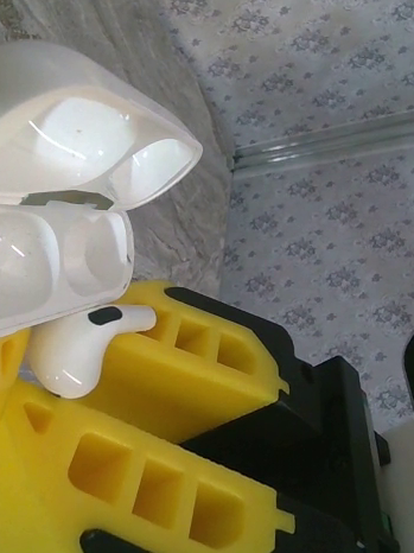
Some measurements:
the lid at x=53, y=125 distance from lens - 0.059 meters
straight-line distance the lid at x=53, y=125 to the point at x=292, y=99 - 0.740 meters
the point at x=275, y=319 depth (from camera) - 0.721 meters
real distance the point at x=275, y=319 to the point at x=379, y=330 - 0.148 meters
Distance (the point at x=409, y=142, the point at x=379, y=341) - 0.329 meters
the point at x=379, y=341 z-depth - 0.641 meters
